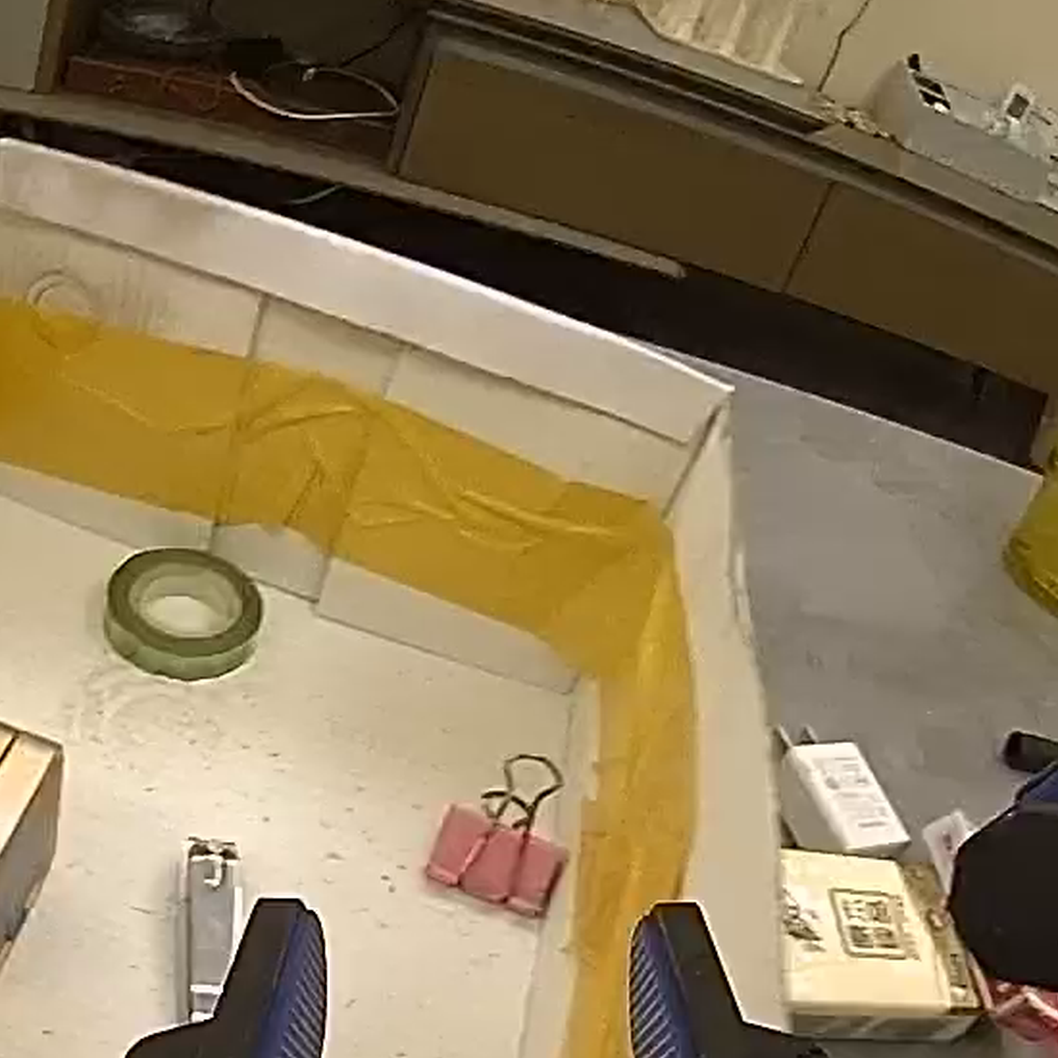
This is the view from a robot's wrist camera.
With fingers that open to 1.9 centimetres, is the tape roll narrow enough for the gripper to close around it? (Y/N) N
Which way does the tape roll need to move, left or right, to be horizontally centred in the photo? right
